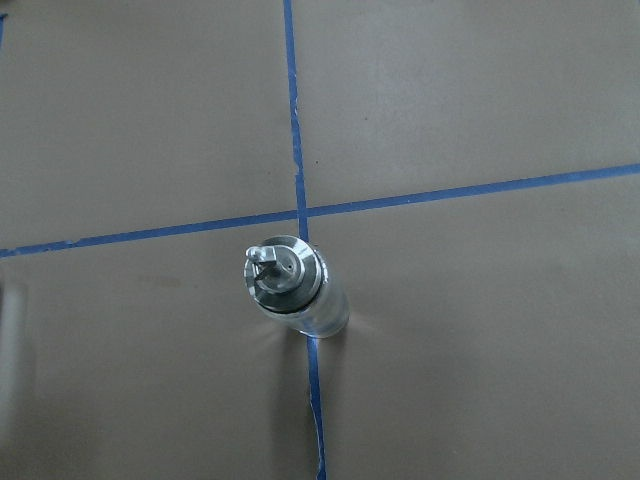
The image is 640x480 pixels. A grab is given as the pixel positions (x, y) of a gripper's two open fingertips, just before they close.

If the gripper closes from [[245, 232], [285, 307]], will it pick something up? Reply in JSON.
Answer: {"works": true}

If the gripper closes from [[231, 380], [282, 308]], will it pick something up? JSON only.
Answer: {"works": false, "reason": "misses"}

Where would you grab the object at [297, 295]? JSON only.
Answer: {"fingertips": [[247, 303], [289, 231]]}

